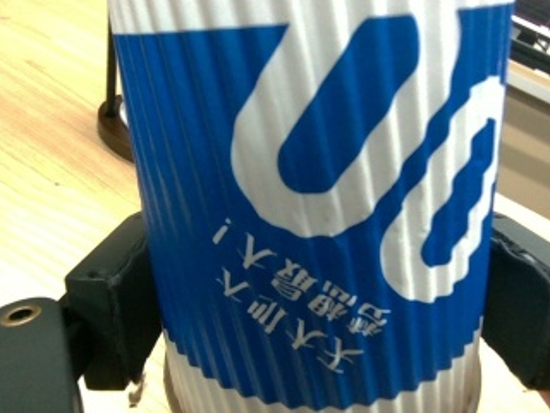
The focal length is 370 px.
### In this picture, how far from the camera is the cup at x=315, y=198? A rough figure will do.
5 centimetres.

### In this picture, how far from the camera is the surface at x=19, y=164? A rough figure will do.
22 centimetres.

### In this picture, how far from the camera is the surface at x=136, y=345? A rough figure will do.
7 centimetres.

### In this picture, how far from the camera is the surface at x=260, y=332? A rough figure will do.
6 centimetres.

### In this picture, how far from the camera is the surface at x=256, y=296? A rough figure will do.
5 centimetres.

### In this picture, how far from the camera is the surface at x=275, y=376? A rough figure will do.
6 centimetres.

